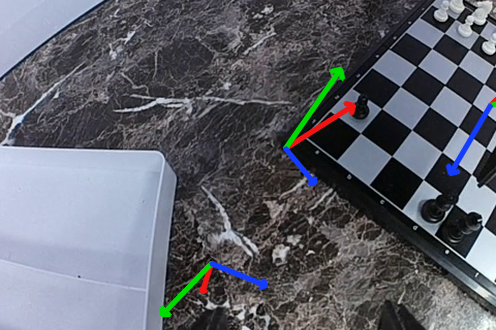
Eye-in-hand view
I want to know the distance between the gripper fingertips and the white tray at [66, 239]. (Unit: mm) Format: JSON {"result_mm": 256}
